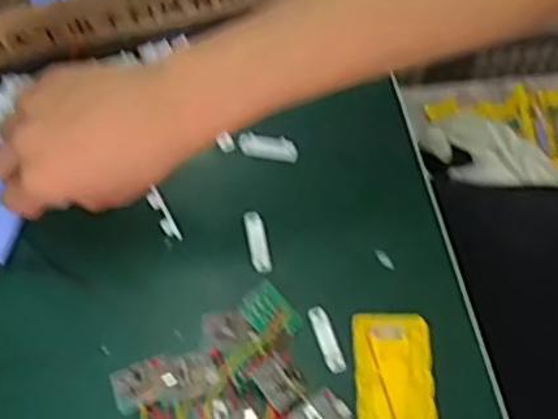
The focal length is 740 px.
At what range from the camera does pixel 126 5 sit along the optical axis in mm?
499

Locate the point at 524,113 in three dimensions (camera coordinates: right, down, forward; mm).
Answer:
(431, -167, 1337)

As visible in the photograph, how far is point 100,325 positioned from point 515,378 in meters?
0.302

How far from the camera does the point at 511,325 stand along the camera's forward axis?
55.3 centimetres

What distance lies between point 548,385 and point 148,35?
380 millimetres

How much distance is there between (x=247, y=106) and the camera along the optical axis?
1.285 feet

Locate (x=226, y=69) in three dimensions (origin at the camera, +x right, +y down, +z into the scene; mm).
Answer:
(-27, -72, 383)

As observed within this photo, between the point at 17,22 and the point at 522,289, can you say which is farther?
the point at 522,289

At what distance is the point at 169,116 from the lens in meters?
0.386

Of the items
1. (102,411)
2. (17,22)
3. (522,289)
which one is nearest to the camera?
(102,411)

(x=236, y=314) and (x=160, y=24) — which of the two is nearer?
(x=236, y=314)

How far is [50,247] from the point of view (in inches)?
19.00

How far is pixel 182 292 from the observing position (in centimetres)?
47.3

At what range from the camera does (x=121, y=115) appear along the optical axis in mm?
387

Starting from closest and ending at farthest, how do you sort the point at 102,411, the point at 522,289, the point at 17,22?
1. the point at 102,411
2. the point at 17,22
3. the point at 522,289

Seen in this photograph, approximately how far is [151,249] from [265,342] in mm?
104

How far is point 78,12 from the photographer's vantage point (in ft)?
1.621

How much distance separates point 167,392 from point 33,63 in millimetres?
254

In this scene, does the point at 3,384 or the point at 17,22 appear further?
the point at 17,22

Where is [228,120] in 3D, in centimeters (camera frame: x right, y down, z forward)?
(-2.7, -4.7, 39.3)

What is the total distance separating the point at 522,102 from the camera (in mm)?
1332

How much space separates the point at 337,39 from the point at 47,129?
6.41 inches

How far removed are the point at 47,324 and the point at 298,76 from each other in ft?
0.733
